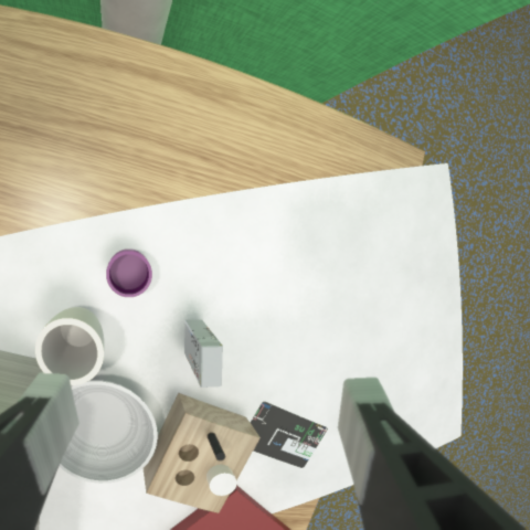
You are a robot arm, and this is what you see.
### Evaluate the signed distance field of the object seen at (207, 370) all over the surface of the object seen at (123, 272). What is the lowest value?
roughly 1.9 inches

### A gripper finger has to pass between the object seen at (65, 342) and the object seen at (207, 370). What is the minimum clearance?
roughly 2.8 inches

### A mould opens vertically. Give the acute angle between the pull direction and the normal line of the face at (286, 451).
roughly 0 degrees

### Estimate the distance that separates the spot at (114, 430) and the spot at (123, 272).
roughly 5.9 inches

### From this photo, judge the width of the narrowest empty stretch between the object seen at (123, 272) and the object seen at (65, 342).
roughly 1.0 inches

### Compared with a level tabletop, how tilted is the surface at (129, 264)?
roughly 0 degrees

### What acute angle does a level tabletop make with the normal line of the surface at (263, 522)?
roughly 89 degrees

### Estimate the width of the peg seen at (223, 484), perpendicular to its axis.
roughly 0.9 inches

